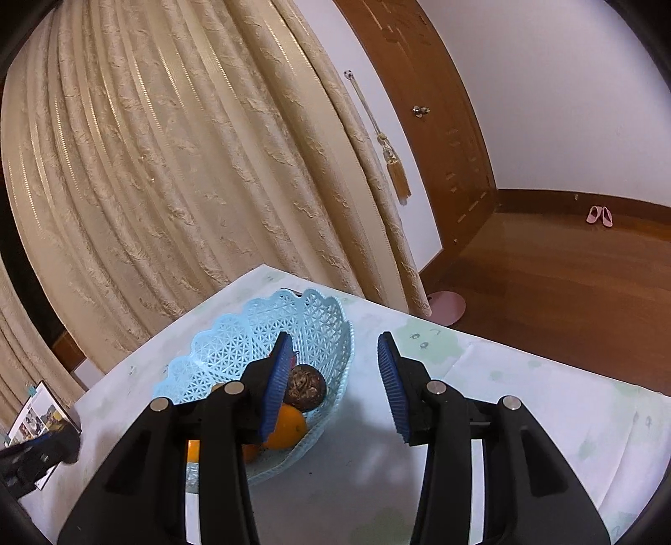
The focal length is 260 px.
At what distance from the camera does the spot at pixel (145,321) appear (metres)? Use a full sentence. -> The spot at pixel (145,321) is at a depth of 0.622m.
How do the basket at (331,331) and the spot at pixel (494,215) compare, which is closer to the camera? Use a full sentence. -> Comparing how far the basket at (331,331) and the spot at pixel (494,215) are from the camera, the nearer is the basket at (331,331).
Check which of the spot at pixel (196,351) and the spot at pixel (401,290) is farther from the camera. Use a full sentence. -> Of the spot at pixel (196,351) and the spot at pixel (401,290), the one with the larger depth is the spot at pixel (401,290).
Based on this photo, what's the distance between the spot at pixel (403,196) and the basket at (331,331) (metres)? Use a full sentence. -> In the real scene, the spot at pixel (403,196) and the basket at (331,331) are separated by 1.071m, point to point.
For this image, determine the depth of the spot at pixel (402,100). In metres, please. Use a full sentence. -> The distance between the camera and the spot at pixel (402,100) comes out to 1.110m.
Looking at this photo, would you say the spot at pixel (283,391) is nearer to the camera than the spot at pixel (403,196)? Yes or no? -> yes
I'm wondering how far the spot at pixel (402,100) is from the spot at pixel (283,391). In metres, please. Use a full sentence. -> Taking depth into account, the spot at pixel (283,391) and the spot at pixel (402,100) are 1.461m apart.
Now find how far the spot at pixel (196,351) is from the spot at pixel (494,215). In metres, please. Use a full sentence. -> Measured point to point, the spot at pixel (494,215) and the spot at pixel (196,351) are 2.238m apart.
